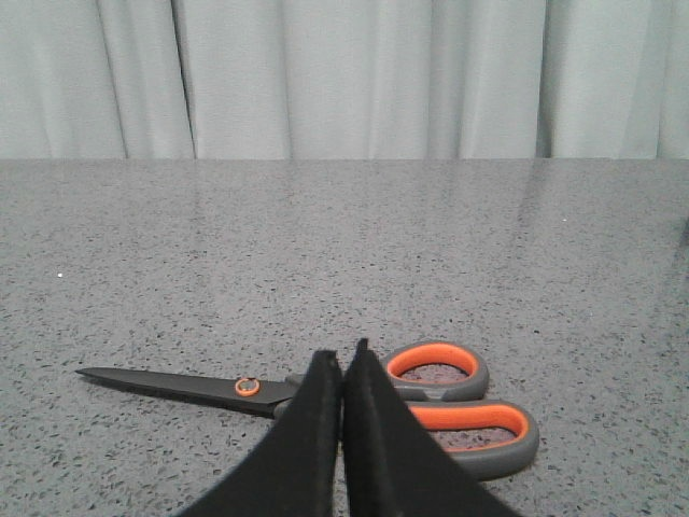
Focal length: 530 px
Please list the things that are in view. In view are a pair of scissors, a speckled grey surface, a pale curtain-like backdrop, dark gripper fingers and a partly visible dark object at the right edge.
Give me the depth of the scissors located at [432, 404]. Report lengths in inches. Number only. 8.9
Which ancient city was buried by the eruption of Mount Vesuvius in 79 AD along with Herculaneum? The ancient city of Pompeii was buried by that eruption.
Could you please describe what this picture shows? The picture shows a pair of scissors with grey and orange handles lying on a speckled grey surface, with dark gripper fingers in the foreground and a pale, folded backdrop behind.
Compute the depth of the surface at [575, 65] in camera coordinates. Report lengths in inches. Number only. 23.2
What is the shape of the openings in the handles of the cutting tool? The openings in the handles are rounded loops.
